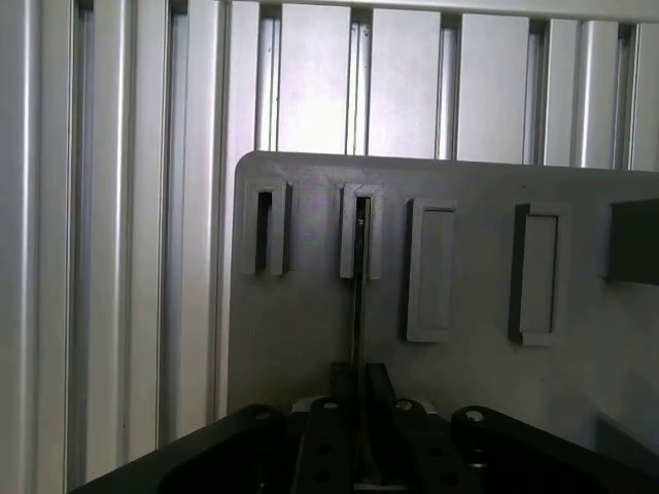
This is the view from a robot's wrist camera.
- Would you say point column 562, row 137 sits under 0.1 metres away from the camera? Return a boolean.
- False
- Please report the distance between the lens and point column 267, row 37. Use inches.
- Around 7.0 inches.
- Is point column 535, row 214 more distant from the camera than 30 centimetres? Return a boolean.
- False
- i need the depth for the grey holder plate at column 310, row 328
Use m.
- Around 0.172 metres.
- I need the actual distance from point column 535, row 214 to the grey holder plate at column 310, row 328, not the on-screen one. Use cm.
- Around 10.4 centimetres.
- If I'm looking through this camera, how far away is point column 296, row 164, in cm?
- Around 17.0 centimetres.
